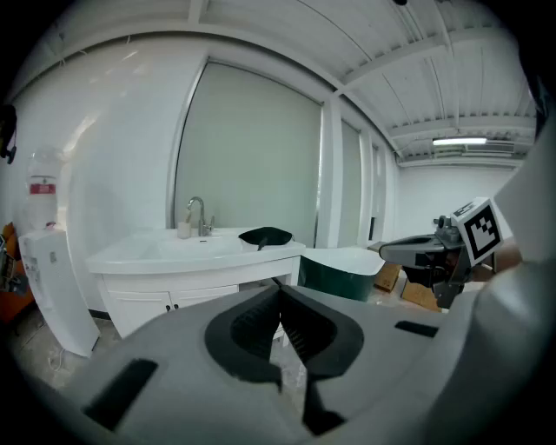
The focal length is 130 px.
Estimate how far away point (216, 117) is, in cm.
90.3
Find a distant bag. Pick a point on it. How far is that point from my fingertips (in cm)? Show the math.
Where the fingertips would meet: at (286, 281), depth ≈ 11.0 cm
Distant bag: at (264, 235), depth ≈ 80.8 cm
Ahead = object depth - fingertip depth = 80.8 - 11.0 = 69.8 cm
Right of the fingertips ≈ -8.6 cm
Down from the fingertips ≈ 3.6 cm
Total distance = sqrt(ahead^2 + right^2 + down^2) = sqrt(69.8^2 + (-8.6)^2 + 3.6^2) = 70.4 cm
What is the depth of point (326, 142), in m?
1.454
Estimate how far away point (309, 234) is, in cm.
151.6
